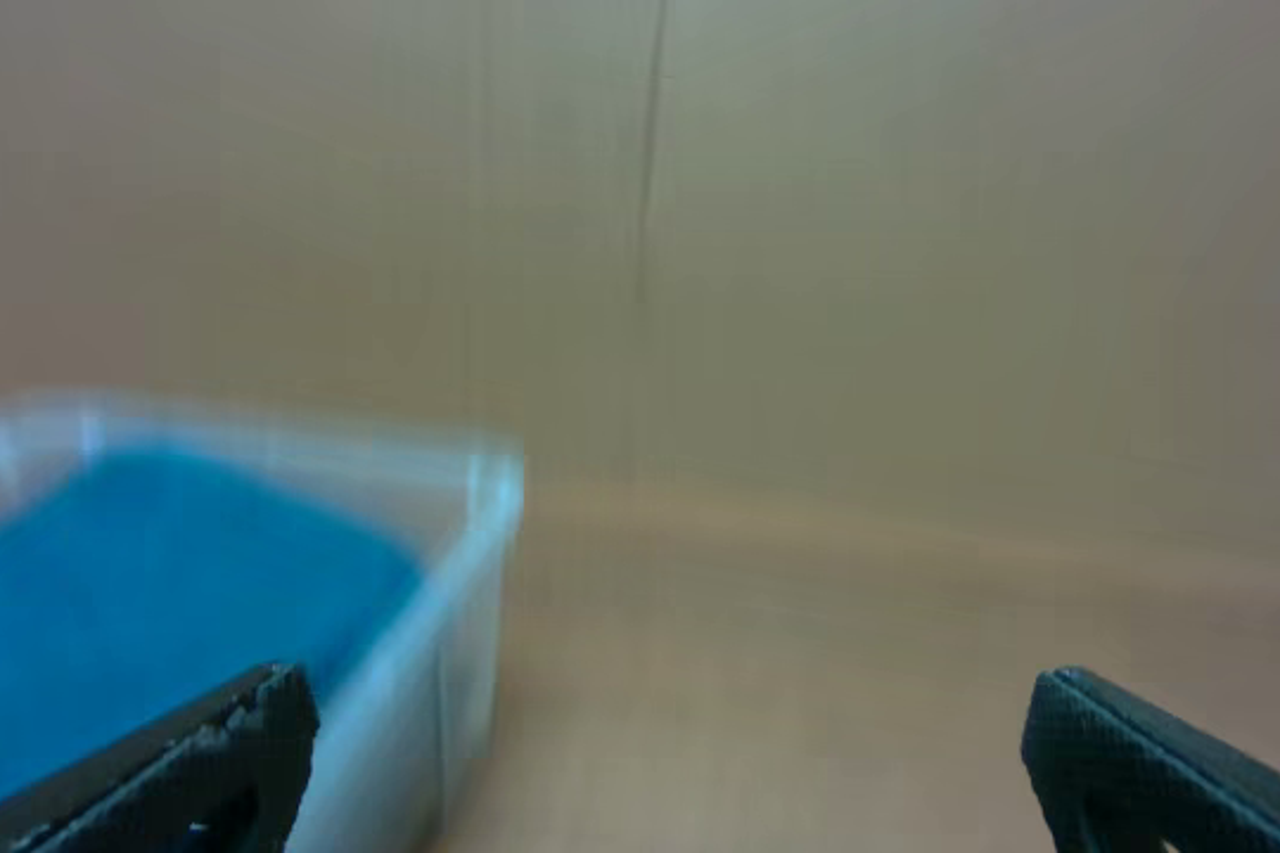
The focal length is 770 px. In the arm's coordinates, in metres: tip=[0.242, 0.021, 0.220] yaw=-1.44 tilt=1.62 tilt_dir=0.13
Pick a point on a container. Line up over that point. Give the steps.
Container: at (430, 484)
Going straight down, the gripper lands: below the picture
Offset right in the picture ≈ -0.118 m
Offset up in the picture ≈ 0.277 m
Picture right, in the arm's axes = (cos(yaw), sin(yaw)) = (cos(-1.44), sin(-1.44)) = (0.130, -0.991)
Picture up, in the arm's axes = (-sin(yaw), cos(yaw)) = (0.991, 0.130)
Move = offset right · picture right + offset up · picture up = -0.118 · (0.130, -0.991) + 0.277 · (0.991, 0.130) = (0.259, 0.153) m
Target = tip + move = (0.242, 0.021) + (0.259, 0.153) = (0.501, 0.174) m
Length of the move = √(0.259² + 0.153²) = 0.301 m
Lined up before moving (within 0.02 m)? 0.301 ≥ 0.02, so no
